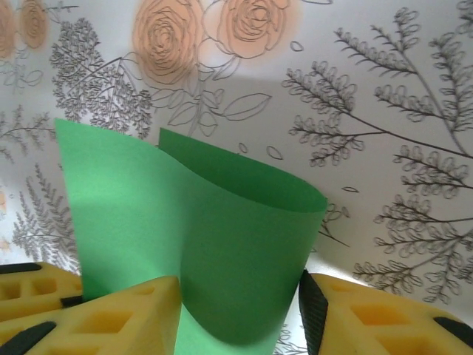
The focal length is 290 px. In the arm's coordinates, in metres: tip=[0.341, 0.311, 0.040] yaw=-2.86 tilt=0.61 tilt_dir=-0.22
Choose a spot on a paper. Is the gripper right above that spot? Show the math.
Paper: at (222, 245)
Spot straight below the gripper: (242, 287)
Offset right in the image ≈ -0.005 m
Offset up in the image ≈ 0.015 m
Image right, in the arm's axes = (cos(yaw), sin(yaw)) = (cos(-2.86), sin(-2.86)) = (-0.961, -0.278)
Image up, in the arm's axes = (-sin(yaw), cos(yaw)) = (0.278, -0.961)
Move = offset right · image right + offset up · image up = -0.005 · (-0.961, -0.278) + 0.015 · (0.278, -0.961) = (0.009, -0.013) m
Goal = tip + move = (0.341, 0.311) + (0.009, -0.013) = (0.350, 0.298) m
Length of the move = √(0.009² + (-0.013)²) = 0.016 m
Lined up (within 0.02 m)? 0.016 < 0.02, so yes
